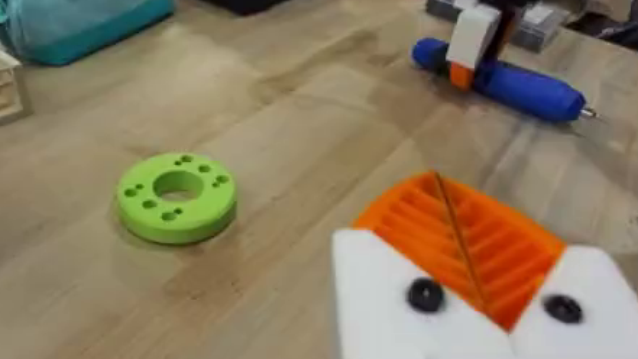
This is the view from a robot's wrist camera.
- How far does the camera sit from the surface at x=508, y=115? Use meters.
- ~0.605 m
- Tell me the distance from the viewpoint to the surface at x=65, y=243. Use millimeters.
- ~364 mm
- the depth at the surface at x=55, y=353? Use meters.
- ~0.300 m
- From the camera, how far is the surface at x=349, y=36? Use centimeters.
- ~71.6 cm
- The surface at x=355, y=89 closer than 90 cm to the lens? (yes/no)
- Yes
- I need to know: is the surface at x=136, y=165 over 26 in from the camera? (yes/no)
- No
